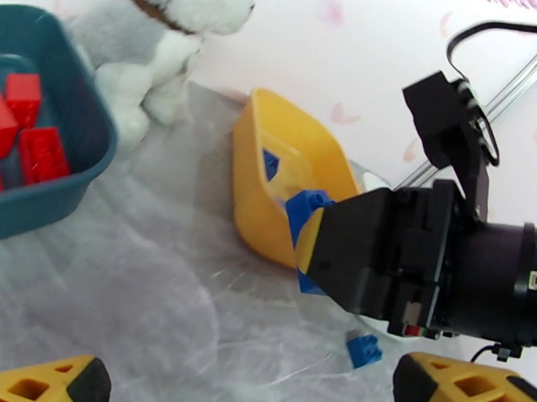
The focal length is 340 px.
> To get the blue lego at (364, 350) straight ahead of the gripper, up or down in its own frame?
down
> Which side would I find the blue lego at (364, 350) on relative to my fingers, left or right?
right
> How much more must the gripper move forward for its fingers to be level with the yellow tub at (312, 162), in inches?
16.4
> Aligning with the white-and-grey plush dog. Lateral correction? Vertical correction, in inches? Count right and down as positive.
(-3.8, -3.9)
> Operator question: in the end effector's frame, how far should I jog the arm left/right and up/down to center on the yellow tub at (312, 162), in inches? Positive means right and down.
(3.5, 3.2)
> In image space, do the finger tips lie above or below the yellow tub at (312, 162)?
below
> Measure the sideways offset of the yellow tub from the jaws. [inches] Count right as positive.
3.5
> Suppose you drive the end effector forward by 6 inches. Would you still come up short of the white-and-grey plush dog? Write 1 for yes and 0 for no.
1
